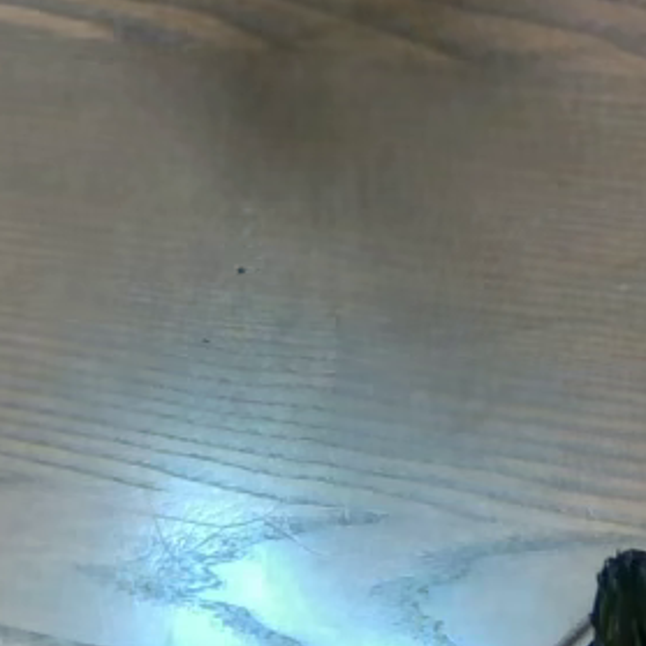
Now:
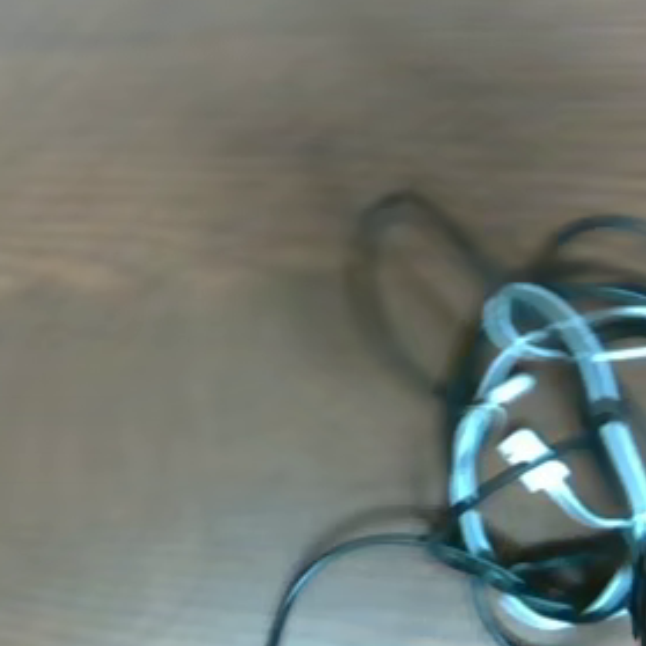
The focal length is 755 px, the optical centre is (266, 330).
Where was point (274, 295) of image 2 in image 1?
[443, 71]
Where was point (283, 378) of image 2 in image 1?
[448, 180]
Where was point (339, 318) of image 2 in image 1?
[523, 108]
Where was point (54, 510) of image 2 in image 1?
[160, 322]
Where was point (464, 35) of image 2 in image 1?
out of view
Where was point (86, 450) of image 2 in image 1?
[199, 252]
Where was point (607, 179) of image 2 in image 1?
out of view
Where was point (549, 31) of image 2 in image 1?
out of view
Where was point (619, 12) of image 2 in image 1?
out of view
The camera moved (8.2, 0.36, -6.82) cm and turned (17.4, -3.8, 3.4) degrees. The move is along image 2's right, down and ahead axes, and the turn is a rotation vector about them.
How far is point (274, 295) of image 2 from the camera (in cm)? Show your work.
In image 1: (443, 71)
Lens distortion: small
With the camera's turn undone = (443, 71) rotated by (-17.4, 3.8, -3.4) degrees = (477, 297)
Disparity in x = 477 − 274 = 203 px
Pixels from centre = 477 − 266 = 211 px
Depth = (focal length × move right − pixels from centre × move ahead) / disparity = (755 × 8.2 − 211 × (-6.82)) / 203 = (6191 − (-1439.02)) / 203 = 7630.02 / 203 = 37.6 cm
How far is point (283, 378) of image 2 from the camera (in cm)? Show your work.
In image 1: (448, 180)
Lens distortion: small
With the camera's turn undone = (448, 180) rotated by (-17.4, 3.8, -3.4) degrees = (496, 399)
Disparity in x = 496 − 283 = 213 px
Pixels from centre = 496 − 266 = 230 px
Depth = (focal length × move right − pixels from centre × move ahead) / disparity = (755 × 8.2 − 230 × (-6.82)) / 213 = (6191 − (-1568.6)) / 213 = 7759.6 / 213 = 36.4 cm
